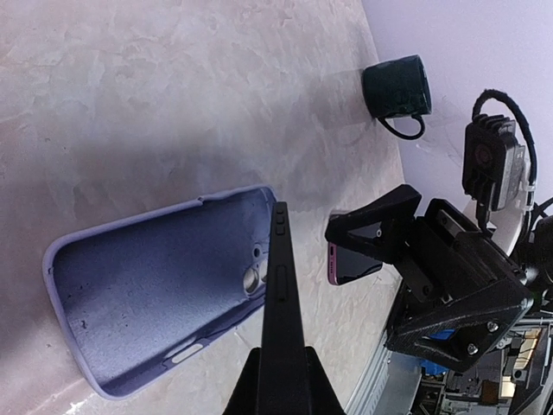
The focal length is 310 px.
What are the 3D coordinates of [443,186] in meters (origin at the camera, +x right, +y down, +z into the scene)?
(0.364, -0.048, 0.600)

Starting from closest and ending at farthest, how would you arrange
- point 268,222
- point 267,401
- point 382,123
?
point 267,401, point 268,222, point 382,123

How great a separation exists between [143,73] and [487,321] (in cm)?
22.1

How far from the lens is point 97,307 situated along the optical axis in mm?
113

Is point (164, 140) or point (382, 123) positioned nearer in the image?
point (164, 140)

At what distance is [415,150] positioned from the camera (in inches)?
23.66

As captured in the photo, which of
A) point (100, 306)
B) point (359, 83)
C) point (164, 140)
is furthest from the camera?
point (359, 83)

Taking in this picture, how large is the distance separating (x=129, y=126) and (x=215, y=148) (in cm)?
5.8

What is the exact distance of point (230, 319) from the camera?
0.175m

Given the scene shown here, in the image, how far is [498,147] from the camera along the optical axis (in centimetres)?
13.4

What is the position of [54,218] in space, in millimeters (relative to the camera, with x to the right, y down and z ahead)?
(-91, 4, 101)

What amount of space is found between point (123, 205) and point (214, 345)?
9.9cm

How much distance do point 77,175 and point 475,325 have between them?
218 mm

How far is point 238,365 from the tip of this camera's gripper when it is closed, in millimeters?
108

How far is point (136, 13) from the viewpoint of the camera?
0.128 m

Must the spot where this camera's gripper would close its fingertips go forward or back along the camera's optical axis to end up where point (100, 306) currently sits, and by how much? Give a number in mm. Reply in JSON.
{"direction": "forward", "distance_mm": 21}

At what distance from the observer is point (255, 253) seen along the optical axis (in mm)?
199

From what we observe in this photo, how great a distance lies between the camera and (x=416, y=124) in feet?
1.886

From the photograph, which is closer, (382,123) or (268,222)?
(268,222)

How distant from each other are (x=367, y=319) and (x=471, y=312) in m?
0.271

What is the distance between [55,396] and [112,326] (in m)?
0.045

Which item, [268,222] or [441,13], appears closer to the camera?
[268,222]

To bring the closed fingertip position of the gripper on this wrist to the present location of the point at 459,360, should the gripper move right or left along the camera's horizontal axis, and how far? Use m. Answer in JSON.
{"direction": "right", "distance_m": 0.108}

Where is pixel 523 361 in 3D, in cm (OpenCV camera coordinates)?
(73.2, 45.7, 61.7)

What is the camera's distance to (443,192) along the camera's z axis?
1.986 ft

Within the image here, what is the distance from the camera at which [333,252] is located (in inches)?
11.30

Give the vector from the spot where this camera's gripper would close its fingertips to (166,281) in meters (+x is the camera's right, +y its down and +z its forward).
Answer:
(-0.057, -0.014, 0.050)
